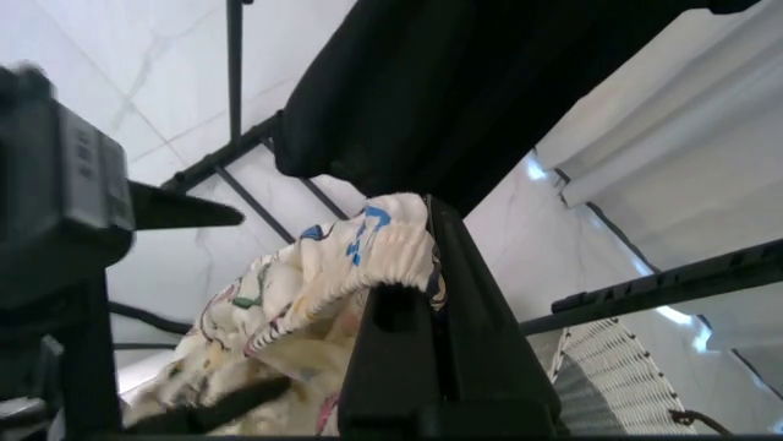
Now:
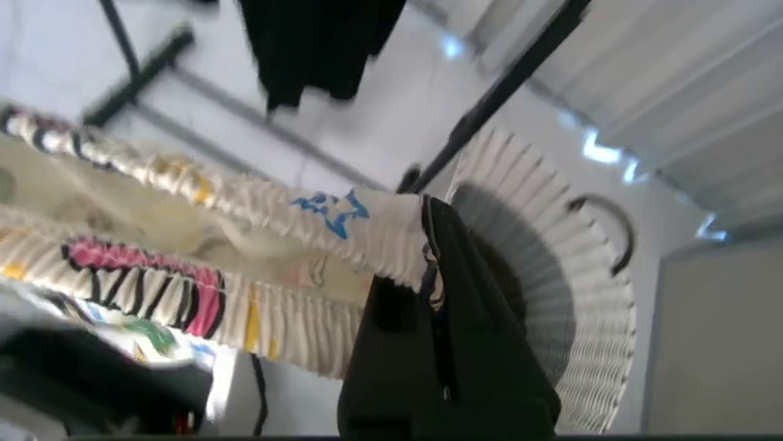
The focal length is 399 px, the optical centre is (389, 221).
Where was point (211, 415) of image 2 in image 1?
out of view
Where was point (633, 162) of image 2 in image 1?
[706, 331]
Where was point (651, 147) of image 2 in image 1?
[727, 323]
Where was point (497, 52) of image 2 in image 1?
[582, 189]
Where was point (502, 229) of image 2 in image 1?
[575, 400]
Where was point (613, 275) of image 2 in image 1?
out of view
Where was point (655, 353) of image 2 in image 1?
out of view
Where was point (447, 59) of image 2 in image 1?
[528, 184]
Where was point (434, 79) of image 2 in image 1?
[514, 202]
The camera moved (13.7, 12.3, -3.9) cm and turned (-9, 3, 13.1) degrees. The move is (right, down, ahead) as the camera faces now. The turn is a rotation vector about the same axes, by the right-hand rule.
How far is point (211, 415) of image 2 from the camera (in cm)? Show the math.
Match in image 1: out of view, so can't triangulate
Depth ≈ 60.5 cm
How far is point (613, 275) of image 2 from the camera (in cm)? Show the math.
Match in image 1: out of view, so can't triangulate
Depth ≈ 68.5 cm
